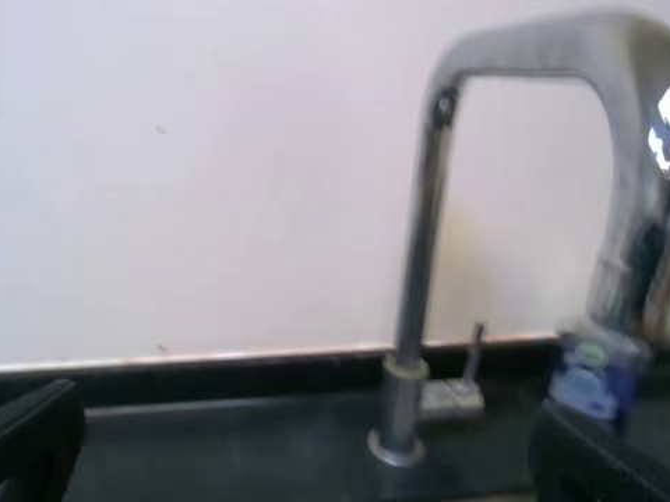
Calculate the distance from the tap at (x=419, y=280) to the surface at (x=115, y=324). Answer in a sentence.
Answer:
The real-world distance between the tap at (x=419, y=280) and the surface at (x=115, y=324) is approximately 30 centimeters.
I'd like to know which is nearer the camera: the surface at (x=496, y=145) or the tap at (x=419, y=280). Answer in a sentence.
Answer:
Between the surface at (x=496, y=145) and the tap at (x=419, y=280), the one closer to the camera is the tap at (x=419, y=280).
The surface at (x=441, y=318) nearer to the lens than the surface at (x=422, y=70)? (Y/N)
Answer:
N
Give me the depth of the surface at (x=588, y=402). Answer in a sentence.
Answer:
From the look of it, the surface at (x=588, y=402) is 47 centimeters from the camera.
Could you check if the surface at (x=67, y=60) is closer to the camera than 60 centimeters? (Y/N)
Answer:
Y
Work out which of the surface at (x=115, y=324) and the surface at (x=53, y=151) is closer to the camera. Answer in a sentence.
Answer:
Of the surface at (x=115, y=324) and the surface at (x=53, y=151), the lower depth value goes to the surface at (x=53, y=151).
What's the as-the-crow-flies distance from the surface at (x=588, y=402) to the surface at (x=67, y=60)? Reply in plain English.
Answer:
Straight-line distance, the surface at (x=588, y=402) to the surface at (x=67, y=60): 57 centimeters.
